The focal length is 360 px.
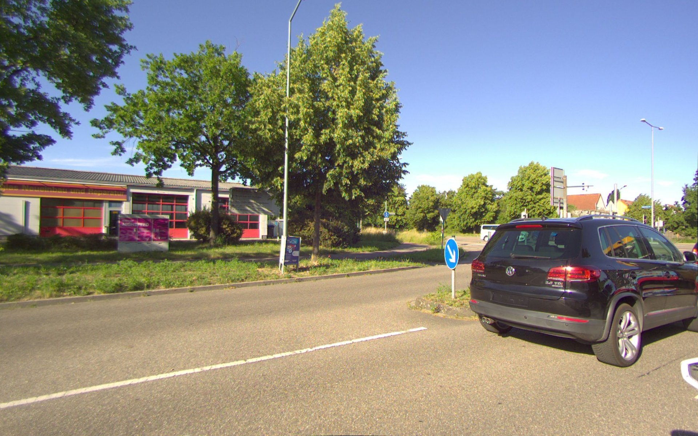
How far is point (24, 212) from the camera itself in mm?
23686

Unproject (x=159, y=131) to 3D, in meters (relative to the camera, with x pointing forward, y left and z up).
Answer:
(16.08, 8.62, 3.85)

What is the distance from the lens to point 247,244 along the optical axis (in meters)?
19.9

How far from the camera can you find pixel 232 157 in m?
19.4

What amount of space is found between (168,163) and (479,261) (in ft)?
67.9

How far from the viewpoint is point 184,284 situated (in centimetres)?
921

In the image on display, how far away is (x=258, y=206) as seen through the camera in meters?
22.9

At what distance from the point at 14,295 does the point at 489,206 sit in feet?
225

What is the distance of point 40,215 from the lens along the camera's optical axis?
24424 mm

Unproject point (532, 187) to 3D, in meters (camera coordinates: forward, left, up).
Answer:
(60.28, -30.40, 5.31)

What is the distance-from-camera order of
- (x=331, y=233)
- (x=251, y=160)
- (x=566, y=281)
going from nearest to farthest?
(x=566, y=281) → (x=251, y=160) → (x=331, y=233)

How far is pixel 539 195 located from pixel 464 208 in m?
13.5

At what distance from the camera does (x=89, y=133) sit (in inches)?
652

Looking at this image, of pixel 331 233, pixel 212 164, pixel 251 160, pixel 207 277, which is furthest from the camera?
pixel 331 233

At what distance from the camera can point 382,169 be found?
1433 cm

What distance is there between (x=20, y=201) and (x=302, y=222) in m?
18.8

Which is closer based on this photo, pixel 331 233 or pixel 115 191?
pixel 331 233

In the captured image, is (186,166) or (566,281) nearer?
(566,281)

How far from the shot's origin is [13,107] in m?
8.66

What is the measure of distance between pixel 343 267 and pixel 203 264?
4.57 meters

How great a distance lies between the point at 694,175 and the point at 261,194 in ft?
263

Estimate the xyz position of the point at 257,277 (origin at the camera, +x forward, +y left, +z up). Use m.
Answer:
(10.29, 2.72, -1.58)

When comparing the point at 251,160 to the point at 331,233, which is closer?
the point at 251,160
